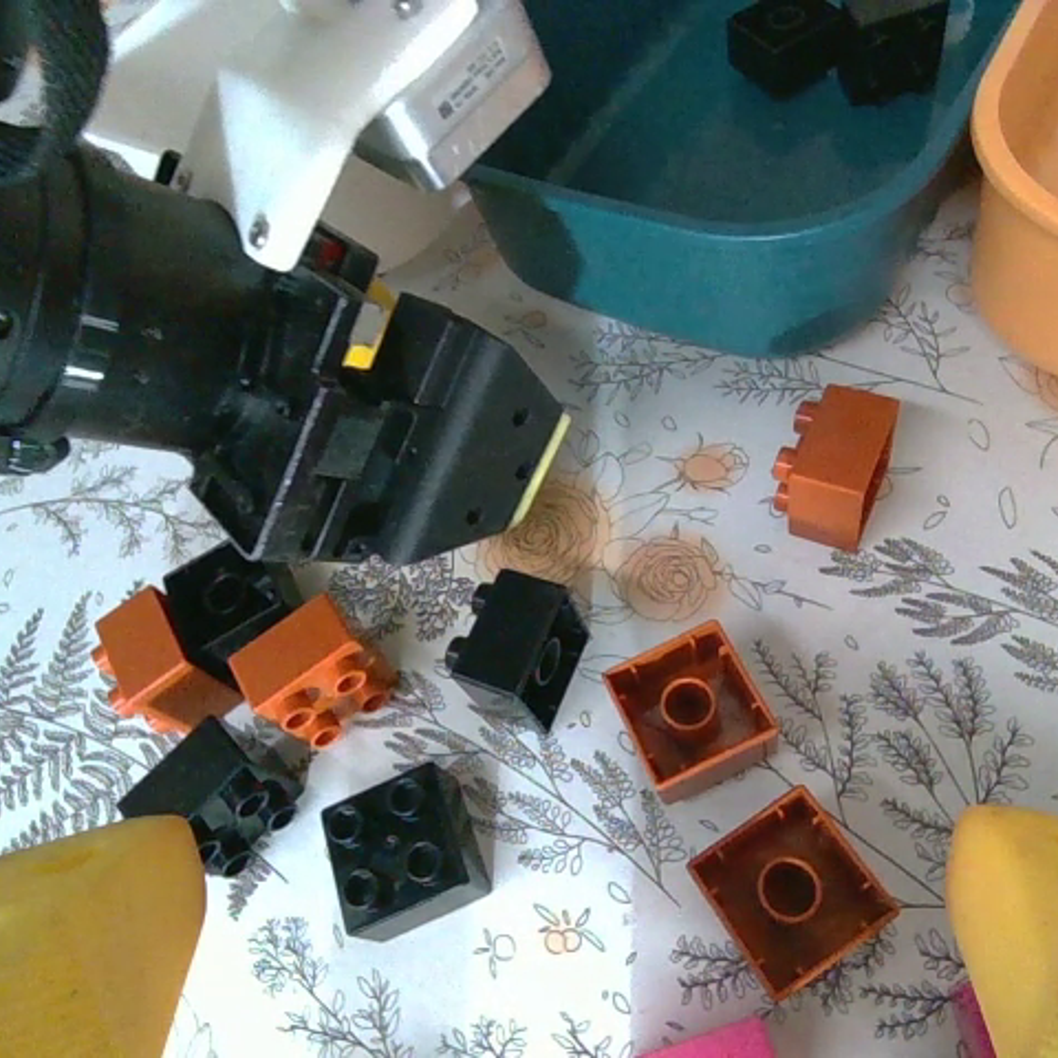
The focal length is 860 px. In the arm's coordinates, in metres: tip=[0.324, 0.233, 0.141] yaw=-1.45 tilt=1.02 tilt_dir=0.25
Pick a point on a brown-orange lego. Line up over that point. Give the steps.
Brown-orange lego: at (829, 479)
Where the gripper would land: (689, 968)
Gap right in the image ≈ 0.049 m
Gap up in the image ≈ 0.105 m
Image right, in the arm's axes = (cos(yaw), sin(yaw)) = (cos(-1.45), sin(-1.45)) = (0.121, -0.993)
Image up, in the arm's axes = (-sin(yaw), cos(yaw)) = (0.993, 0.121)
Move = gap right × image right + gap up × image up = 0.049 × (0.121, -0.993) + 0.105 × (0.993, 0.121) = (0.110, -0.036) m
New position = tip + move = (0.324, 0.233) + (0.110, -0.036) = (0.434, 0.197) m
Length of the move = √(0.110² + (-0.036)²) = 0.116 m
Lined up already (within 0.02 m)? 0.116 ≥ 0.02, so no
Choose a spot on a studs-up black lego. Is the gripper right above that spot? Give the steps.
Studs-up black lego: at (404, 847)
Where the gripper would land: (689, 968)
Gap right in the image ≈ -0.063 m
Gap up in the image ≈ 0.026 m
Image right, in the arm's axes = (cos(yaw), sin(yaw)) = (cos(-1.45), sin(-1.45)) = (0.121, -0.993)
Image up, in the arm's axes = (-sin(yaw), cos(yaw)) = (0.993, 0.121)
Move = gap right × image right + gap up × image up = -0.063 × (0.121, -0.993) + 0.026 × (0.993, 0.121) = (0.018, 0.066) m
New position = tip + move = (0.324, 0.233) + (0.018, 0.066) = (0.342, 0.299) m
Length of the move = √(0.018² + 0.066²) = 0.068 m
Lined up (within 0.02 m)? 0.068 ≥ 0.02, so no
